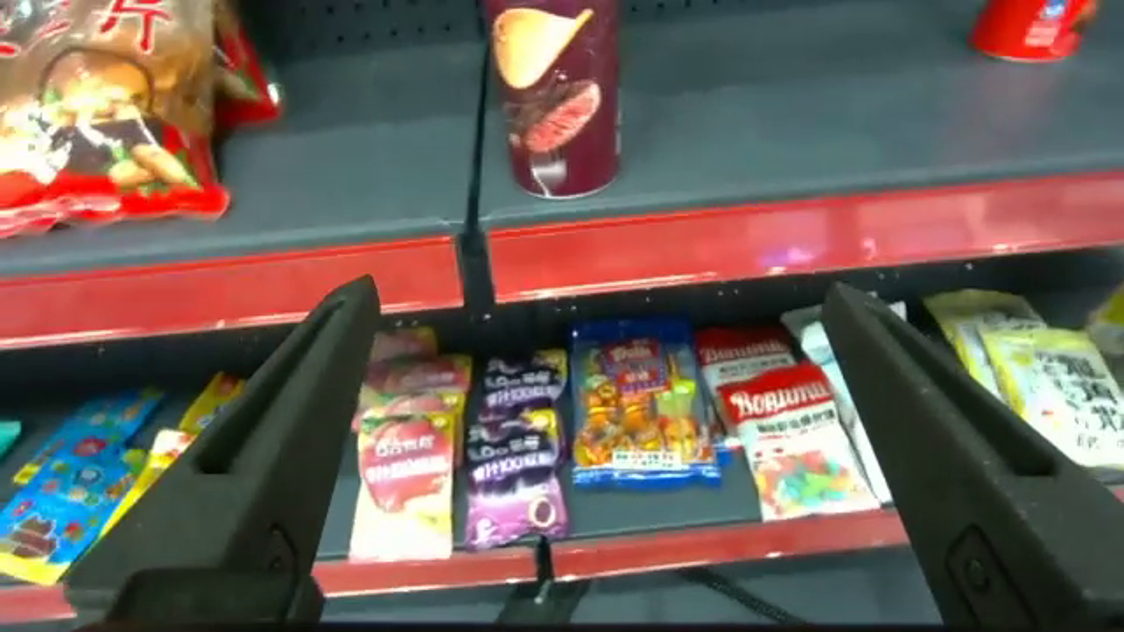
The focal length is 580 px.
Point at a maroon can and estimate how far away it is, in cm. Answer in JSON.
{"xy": [555, 55], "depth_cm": 26.6}
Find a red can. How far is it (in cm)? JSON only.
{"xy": [1028, 28], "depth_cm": 39.0}
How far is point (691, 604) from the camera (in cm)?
90.3
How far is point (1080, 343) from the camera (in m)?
0.703
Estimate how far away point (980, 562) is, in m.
0.078
